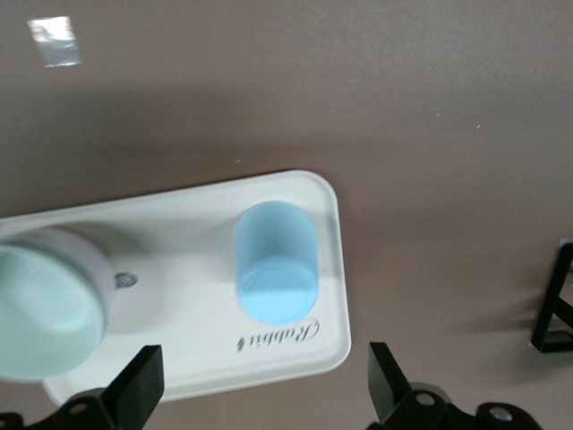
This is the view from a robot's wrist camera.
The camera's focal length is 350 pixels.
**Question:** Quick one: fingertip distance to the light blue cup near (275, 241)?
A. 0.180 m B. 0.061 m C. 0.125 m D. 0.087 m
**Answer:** D

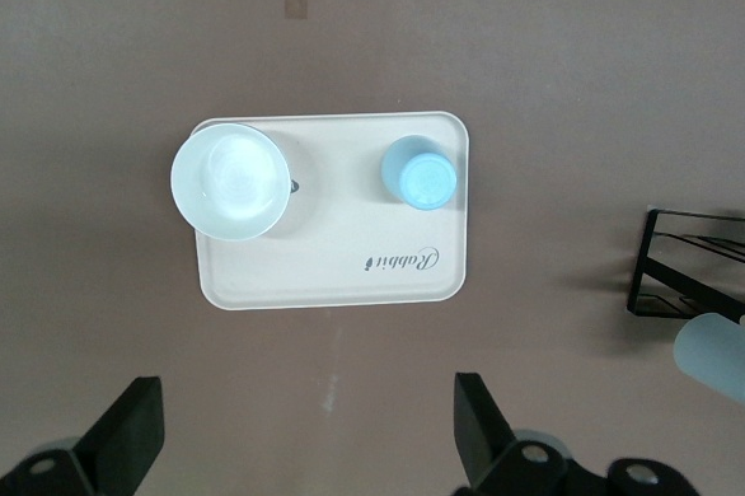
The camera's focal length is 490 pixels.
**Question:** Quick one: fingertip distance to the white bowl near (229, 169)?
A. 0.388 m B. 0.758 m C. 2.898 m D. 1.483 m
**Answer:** A

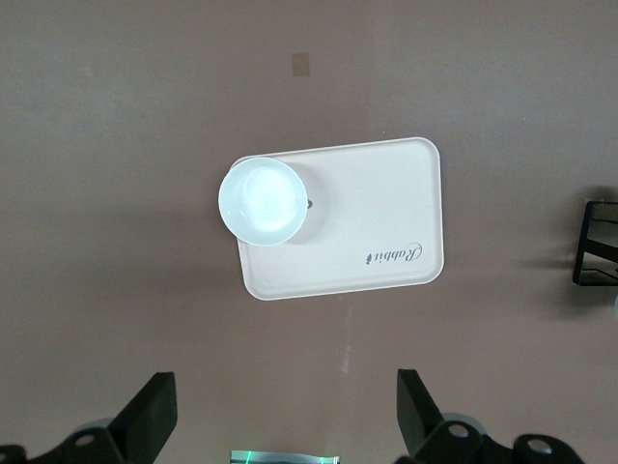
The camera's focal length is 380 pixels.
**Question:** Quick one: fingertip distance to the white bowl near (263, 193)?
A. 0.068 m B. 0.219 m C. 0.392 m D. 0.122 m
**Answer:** C

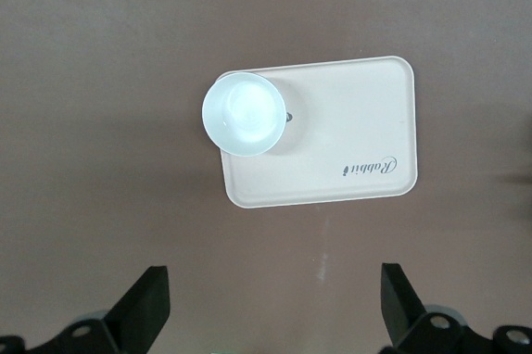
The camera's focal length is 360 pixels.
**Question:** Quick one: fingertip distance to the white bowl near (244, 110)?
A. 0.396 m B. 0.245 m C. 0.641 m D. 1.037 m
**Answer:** A

